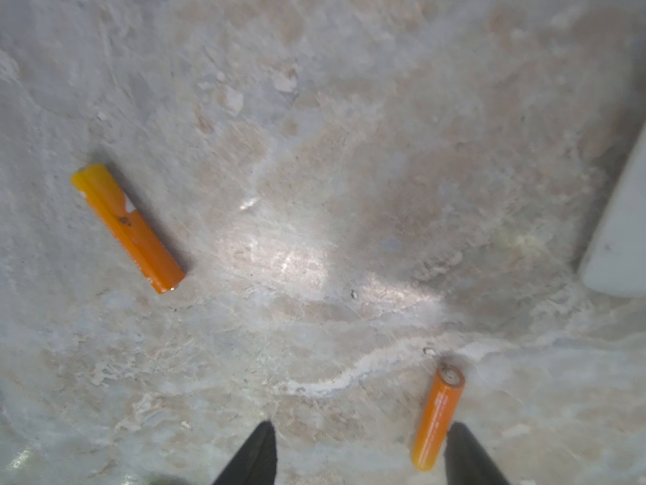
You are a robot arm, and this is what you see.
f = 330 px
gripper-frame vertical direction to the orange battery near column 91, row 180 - up
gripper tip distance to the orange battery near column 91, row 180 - 4.3 inches
